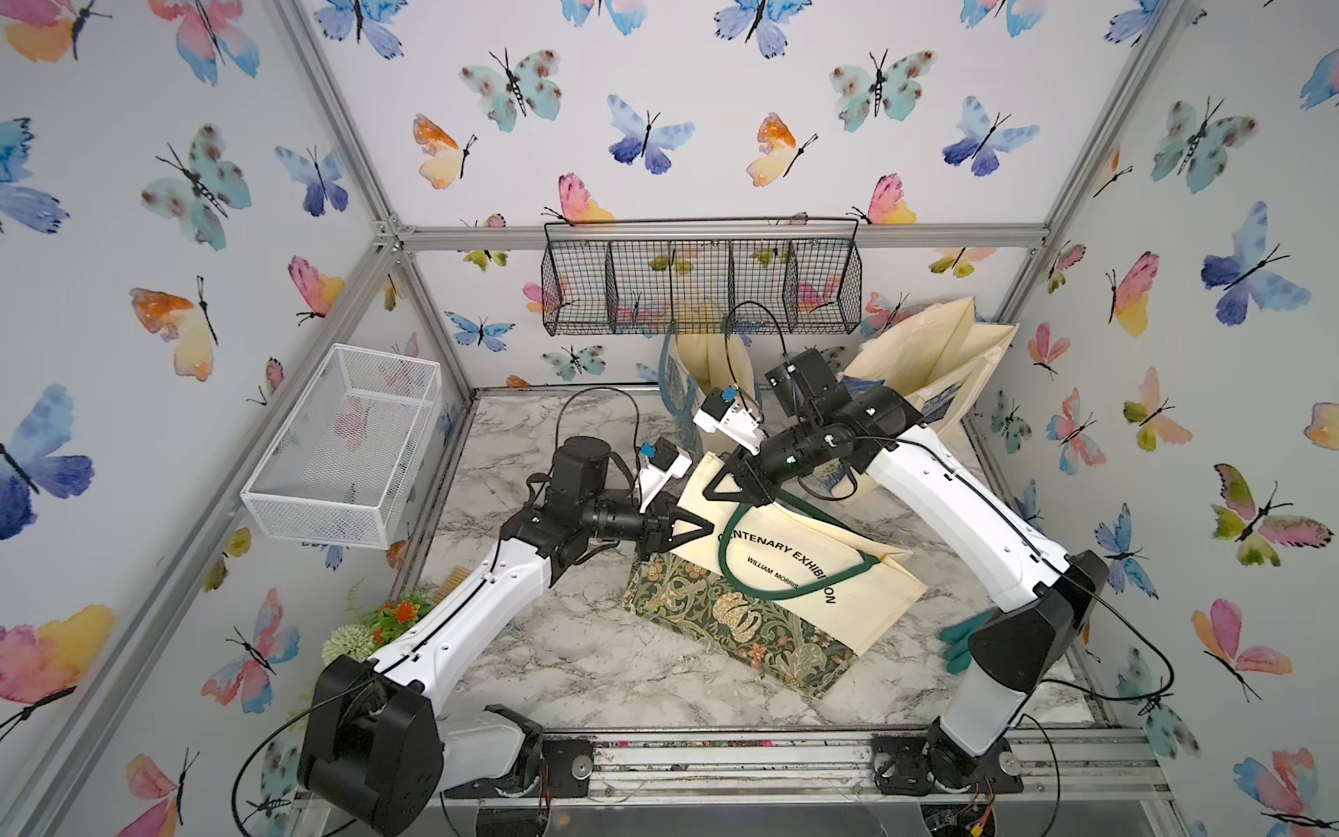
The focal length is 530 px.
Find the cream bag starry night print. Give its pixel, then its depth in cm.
(945, 345), 107.2 cm
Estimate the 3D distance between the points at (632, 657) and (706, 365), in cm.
62.8
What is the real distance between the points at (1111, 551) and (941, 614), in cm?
27.7
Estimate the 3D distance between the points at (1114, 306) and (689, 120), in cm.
73.7
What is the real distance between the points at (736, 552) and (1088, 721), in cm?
61.2
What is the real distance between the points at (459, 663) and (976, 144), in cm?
103.9
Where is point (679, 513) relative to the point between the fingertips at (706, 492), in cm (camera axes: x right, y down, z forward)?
-3.5, 2.4, -3.4
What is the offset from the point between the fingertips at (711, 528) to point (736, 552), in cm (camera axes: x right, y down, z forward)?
3.5, 3.7, 1.9
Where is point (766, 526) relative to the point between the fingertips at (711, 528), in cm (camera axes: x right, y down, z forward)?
7.0, -0.7, -2.7
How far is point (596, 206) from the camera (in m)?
0.945
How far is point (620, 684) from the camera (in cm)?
83.2
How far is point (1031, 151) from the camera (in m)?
0.857
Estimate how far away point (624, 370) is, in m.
1.251
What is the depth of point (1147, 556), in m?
0.776
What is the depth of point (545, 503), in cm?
62.9
